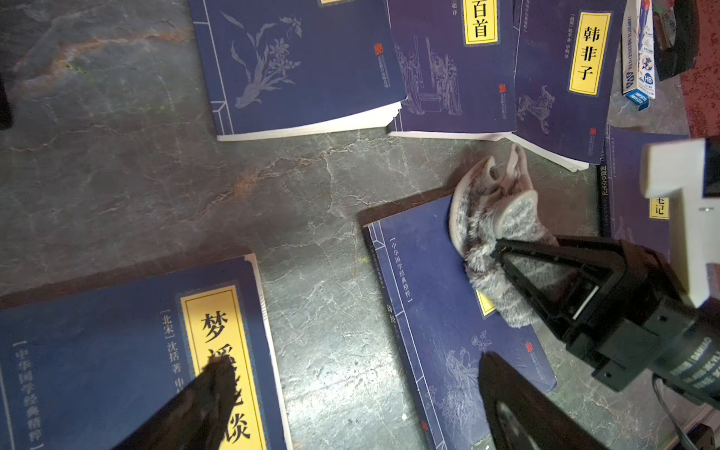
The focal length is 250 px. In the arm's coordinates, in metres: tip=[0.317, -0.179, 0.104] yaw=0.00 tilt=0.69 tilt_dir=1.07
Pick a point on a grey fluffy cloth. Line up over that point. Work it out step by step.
Grey fluffy cloth: pixel (493, 207)
Where the gripper would land: (309, 314)
Gap right in the picture ≈ 0.147 m
Gap up in the picture ≈ 0.075 m
Picture right, in the arm's axes = (cos(yaw), sin(yaw)) = (cos(0.00), sin(0.00)) = (1.000, 0.000)
Picture up, in the arm's axes = (-sin(yaw), cos(yaw)) = (0.000, 1.000)
Move = gap right * picture right + gap up * picture up = 0.147 * (1.000, 0.000) + 0.075 * (0.000, 1.000) = (0.147, 0.075) m
New position = tip + move = (0.317, -0.179) + (0.147, 0.075) = (0.464, -0.104) m
Length of the move = sqrt(0.147^2 + 0.075^2) = 0.165 m
Lined up to begin with (within 0.02 m)? 0.165 >= 0.02, so no
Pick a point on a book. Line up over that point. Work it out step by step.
Book: pixel (101, 353)
Where the gripper would land: (309, 314)
Gap right in the picture ≈ -0.110 m
Gap up in the picture ≈ -0.008 m
Picture right, in the arm's axes = (cos(yaw), sin(yaw)) = (cos(0.00), sin(0.00)) = (1.000, 0.000)
Picture up, in the arm's axes = (-sin(yaw), cos(yaw)) = (0.000, 1.000)
Move = gap right * picture right + gap up * picture up = -0.110 * (1.000, 0.000) + (-0.008) * (0.000, 1.000) = (-0.110, -0.008) m
New position = tip + move = (0.317, -0.179) + (-0.110, -0.008) = (0.207, -0.187) m
Length of the move = sqrt((-0.110)^2 + (-0.008)^2) = 0.110 m
Lined up to begin with (within 0.02 m)? 0.110 >= 0.02, so no
